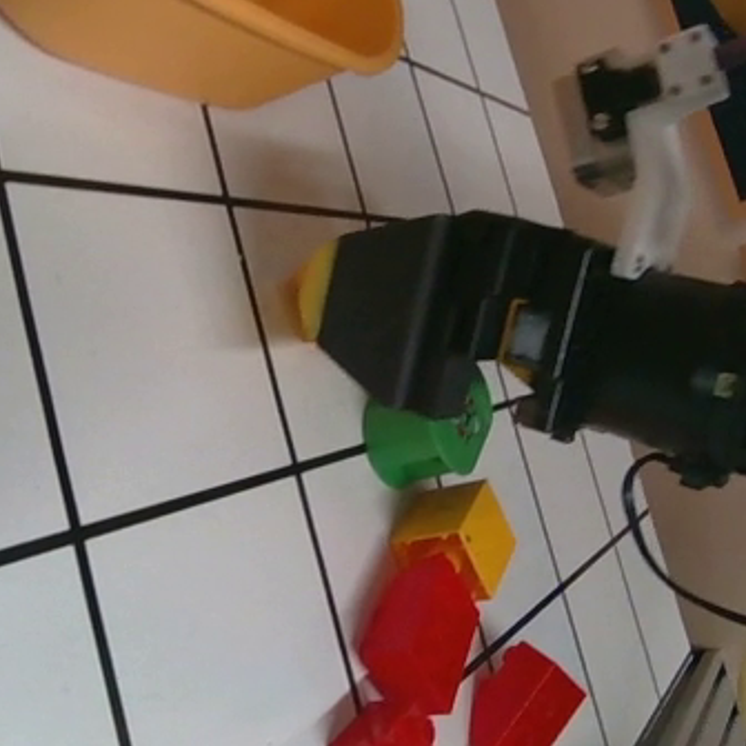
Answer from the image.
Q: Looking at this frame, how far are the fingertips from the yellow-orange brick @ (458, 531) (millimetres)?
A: 244mm from the fingertips.
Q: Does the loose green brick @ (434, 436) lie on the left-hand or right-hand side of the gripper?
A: For the loose green brick @ (434, 436), it's right.
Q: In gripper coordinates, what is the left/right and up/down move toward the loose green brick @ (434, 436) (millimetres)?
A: Move 49mm right and 112mm down.
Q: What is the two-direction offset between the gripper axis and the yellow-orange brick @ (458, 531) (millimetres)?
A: Move the gripper 57mm right and 141mm down.
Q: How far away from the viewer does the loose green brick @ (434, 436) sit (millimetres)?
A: Looks like 334mm.
